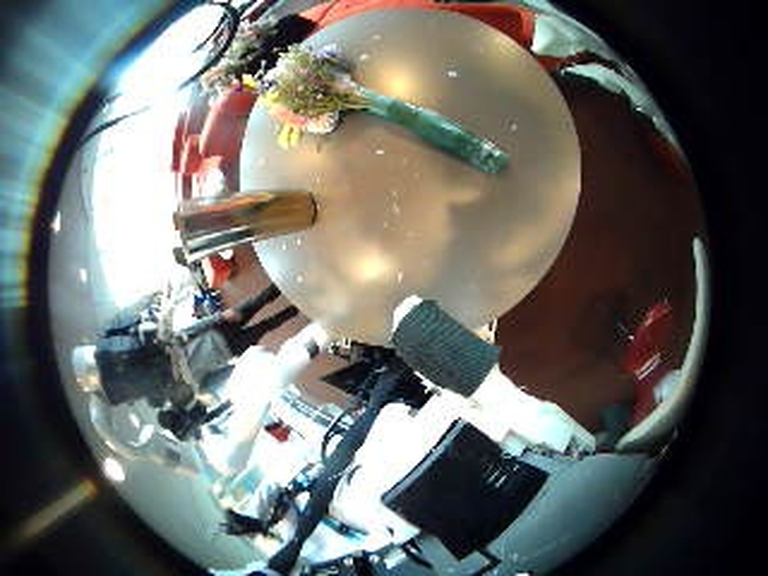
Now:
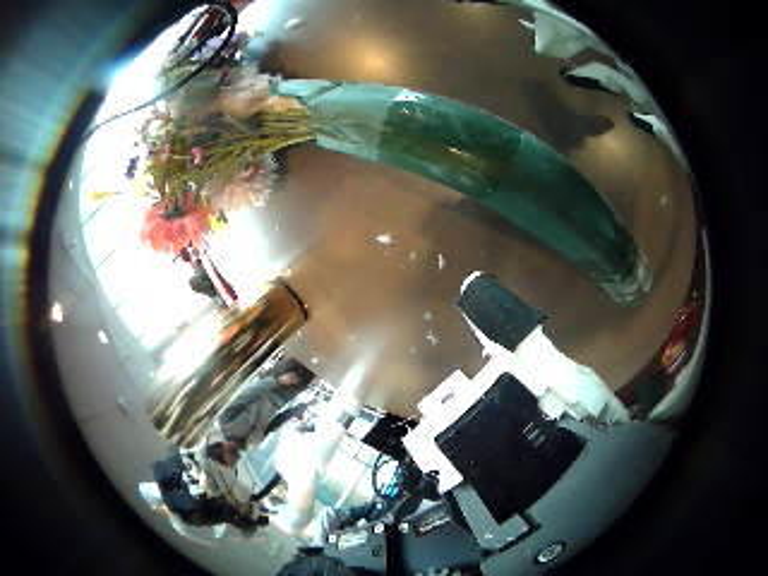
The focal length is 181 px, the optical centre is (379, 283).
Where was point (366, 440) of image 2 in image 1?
[328, 380]
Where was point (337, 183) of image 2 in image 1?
[365, 130]
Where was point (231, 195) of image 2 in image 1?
[319, 120]
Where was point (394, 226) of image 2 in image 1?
[386, 148]
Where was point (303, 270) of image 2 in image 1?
[329, 177]
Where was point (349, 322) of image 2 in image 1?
[347, 212]
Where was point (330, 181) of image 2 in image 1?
[362, 129]
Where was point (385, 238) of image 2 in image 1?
[380, 153]
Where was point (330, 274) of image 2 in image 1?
[346, 177]
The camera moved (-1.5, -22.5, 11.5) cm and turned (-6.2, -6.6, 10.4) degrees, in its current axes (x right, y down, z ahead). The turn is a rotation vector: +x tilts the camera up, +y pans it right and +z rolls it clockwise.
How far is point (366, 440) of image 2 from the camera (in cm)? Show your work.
In image 1: (328, 380)
Lens distortion: too large to triangulate
Estimated depth ≈ 45.9 cm
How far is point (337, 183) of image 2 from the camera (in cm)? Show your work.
In image 1: (365, 130)
Lens distortion: too large to triangulate
Estimated depth ≈ 12.8 cm
